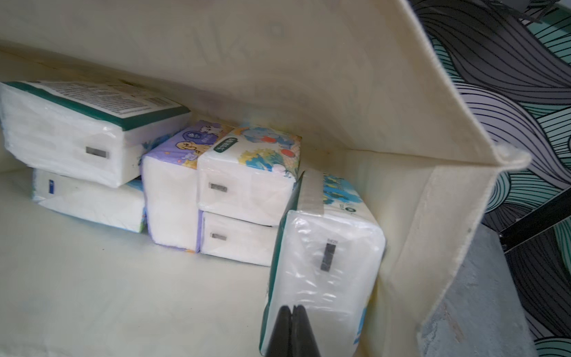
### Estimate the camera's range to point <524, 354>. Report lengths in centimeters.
I'd say 38.3 cm.

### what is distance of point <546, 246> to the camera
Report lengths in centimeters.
49.5 cm.

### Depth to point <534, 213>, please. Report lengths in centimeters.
Its depth is about 54.5 cm.

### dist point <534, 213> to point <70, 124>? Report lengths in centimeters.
~84.8 cm

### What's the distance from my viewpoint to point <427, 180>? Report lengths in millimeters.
Somewhere near 104 mm.

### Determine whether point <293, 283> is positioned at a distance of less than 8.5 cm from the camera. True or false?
false

